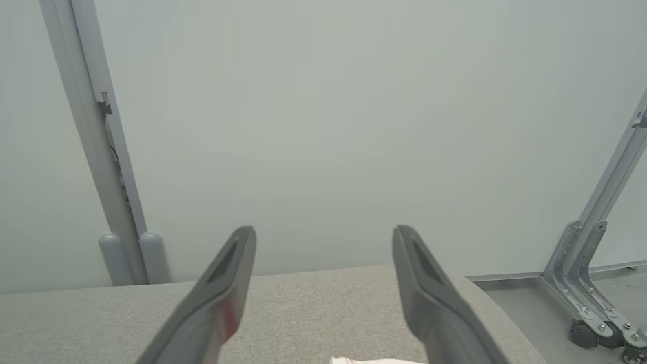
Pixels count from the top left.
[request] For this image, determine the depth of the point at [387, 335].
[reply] It's 31.4 centimetres away.
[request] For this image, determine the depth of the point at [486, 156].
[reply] It's 66.1 centimetres away.
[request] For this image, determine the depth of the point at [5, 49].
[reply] It's 45.9 centimetres away.
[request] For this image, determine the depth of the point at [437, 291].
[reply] It's 7.9 centimetres away.
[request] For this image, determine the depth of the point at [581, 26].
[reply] It's 57.3 centimetres away.
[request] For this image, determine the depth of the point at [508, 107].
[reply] It's 62.2 centimetres away.
